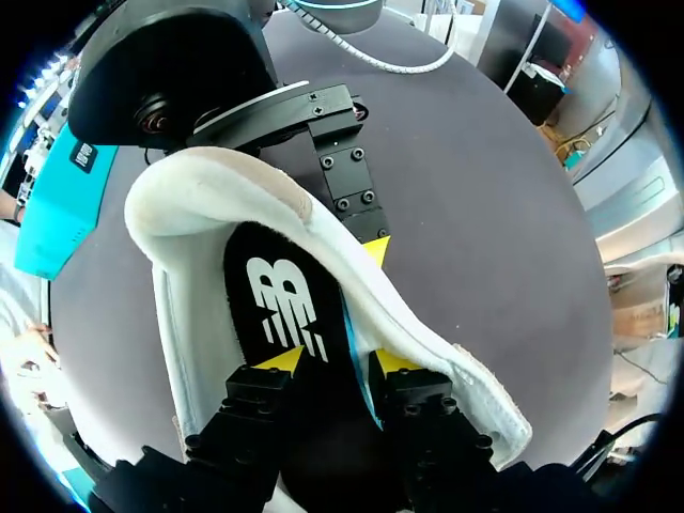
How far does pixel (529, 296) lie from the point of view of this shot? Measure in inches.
5

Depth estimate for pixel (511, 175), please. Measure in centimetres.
17

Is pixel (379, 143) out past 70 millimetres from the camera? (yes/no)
yes

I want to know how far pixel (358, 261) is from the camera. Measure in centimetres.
7

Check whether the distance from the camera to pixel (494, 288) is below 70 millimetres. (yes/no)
no

